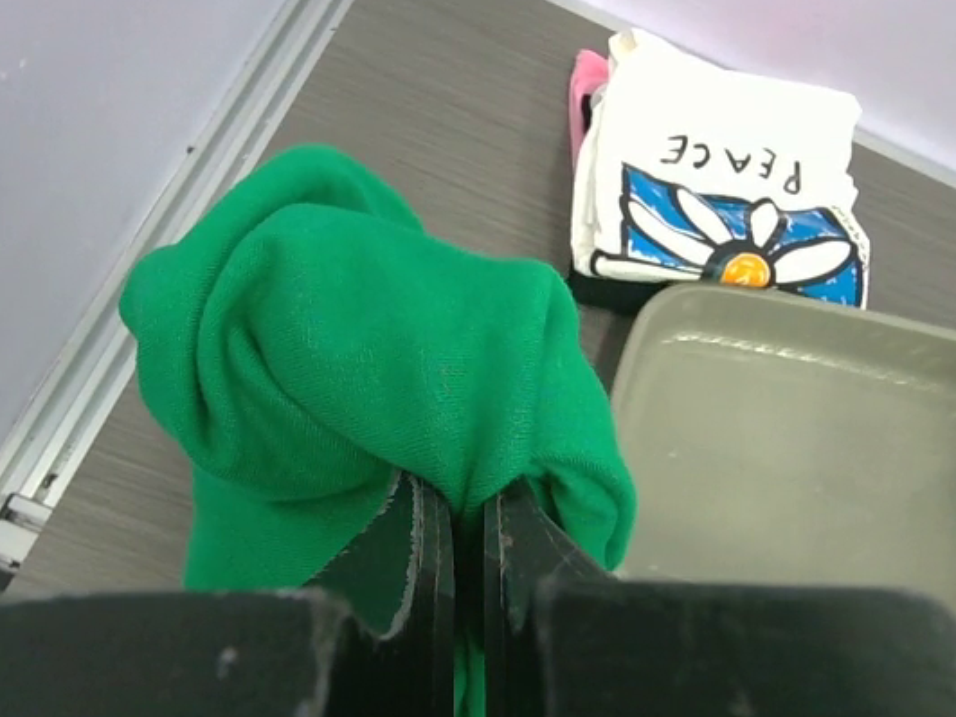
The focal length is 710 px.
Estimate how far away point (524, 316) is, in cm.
12.5
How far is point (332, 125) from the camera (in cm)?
60.9
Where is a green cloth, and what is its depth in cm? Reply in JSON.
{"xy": [326, 348], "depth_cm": 12.5}
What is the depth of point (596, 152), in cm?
53.9
